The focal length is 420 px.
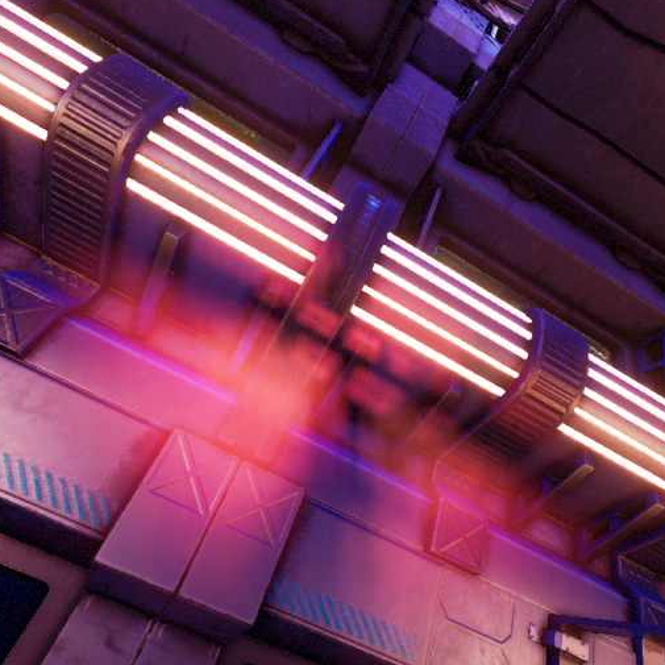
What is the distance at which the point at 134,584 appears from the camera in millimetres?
2099

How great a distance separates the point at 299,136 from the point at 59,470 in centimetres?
437

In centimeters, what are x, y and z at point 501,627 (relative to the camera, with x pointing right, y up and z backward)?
(113, -198, -271)

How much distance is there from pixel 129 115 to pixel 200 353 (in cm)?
150

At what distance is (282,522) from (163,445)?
0.81 m

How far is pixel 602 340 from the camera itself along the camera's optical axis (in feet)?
18.8

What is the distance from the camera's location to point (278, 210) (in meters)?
2.58

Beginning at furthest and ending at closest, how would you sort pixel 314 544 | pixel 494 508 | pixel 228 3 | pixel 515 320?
pixel 228 3, pixel 494 508, pixel 515 320, pixel 314 544

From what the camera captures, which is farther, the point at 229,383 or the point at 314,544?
the point at 229,383

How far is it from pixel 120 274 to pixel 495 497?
331 cm

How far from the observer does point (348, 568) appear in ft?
8.37

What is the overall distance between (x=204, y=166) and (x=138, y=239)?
652 mm

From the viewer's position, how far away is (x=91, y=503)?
2.25 metres

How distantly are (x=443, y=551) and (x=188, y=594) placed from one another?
1582mm

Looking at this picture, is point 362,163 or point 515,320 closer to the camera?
point 515,320

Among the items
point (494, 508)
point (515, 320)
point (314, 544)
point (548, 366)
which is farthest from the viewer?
point (494, 508)

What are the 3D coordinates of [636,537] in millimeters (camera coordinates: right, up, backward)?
(2529, -1713, -3369)

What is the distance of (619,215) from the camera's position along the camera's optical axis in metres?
5.43

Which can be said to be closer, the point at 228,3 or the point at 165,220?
the point at 165,220

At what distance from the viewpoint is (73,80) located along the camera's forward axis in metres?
2.38

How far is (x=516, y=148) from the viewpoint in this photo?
527 centimetres

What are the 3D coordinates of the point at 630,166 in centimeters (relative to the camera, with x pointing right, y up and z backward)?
(356, 197, -505)

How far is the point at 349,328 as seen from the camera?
2.80m
